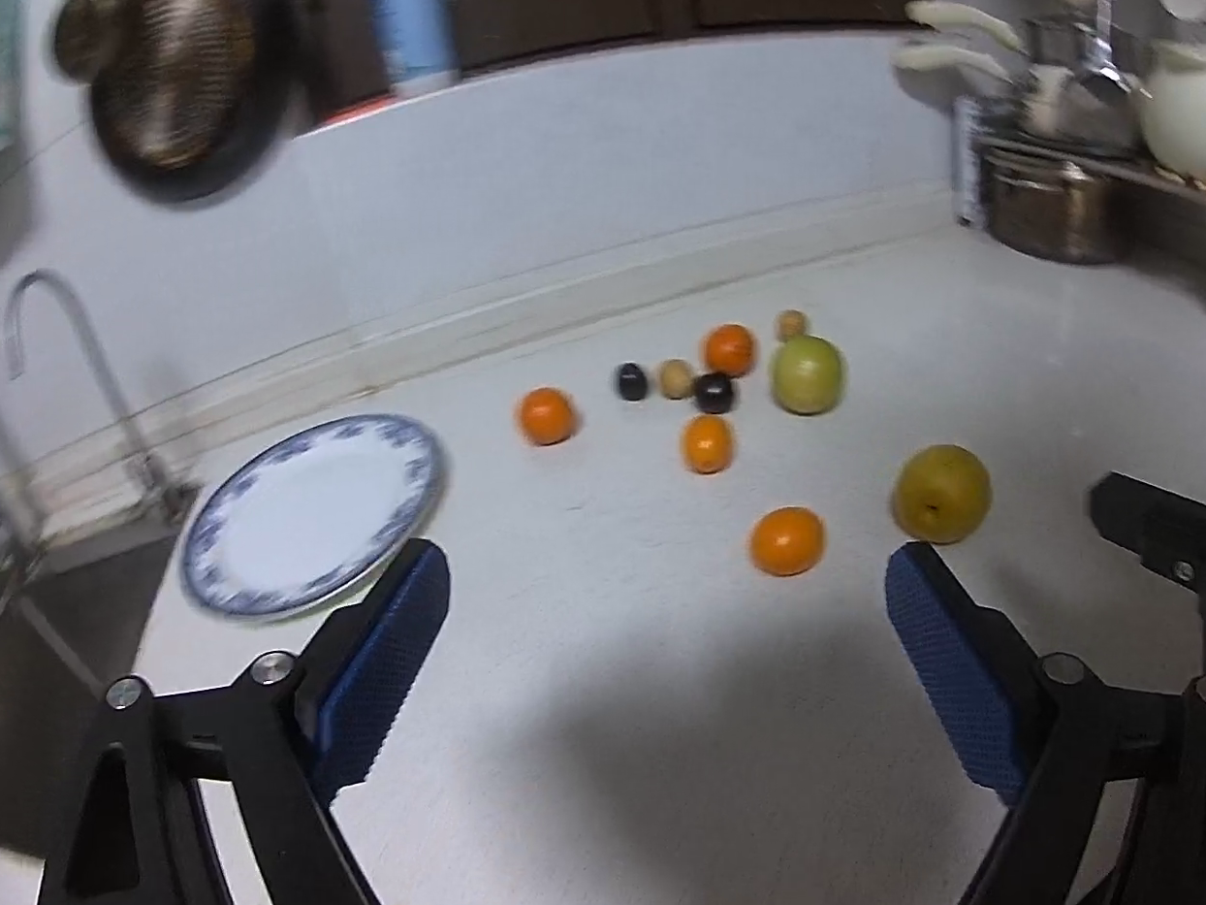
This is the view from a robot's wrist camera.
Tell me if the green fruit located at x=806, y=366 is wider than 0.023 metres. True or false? True.
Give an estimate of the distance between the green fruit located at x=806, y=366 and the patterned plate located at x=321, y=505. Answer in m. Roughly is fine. 0.35 metres
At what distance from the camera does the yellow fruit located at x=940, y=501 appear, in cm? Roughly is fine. About 25 centimetres from the camera.
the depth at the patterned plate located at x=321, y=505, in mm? About 369 millimetres from the camera.
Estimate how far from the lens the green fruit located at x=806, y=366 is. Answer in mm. Roughly 373 millimetres from the viewpoint.
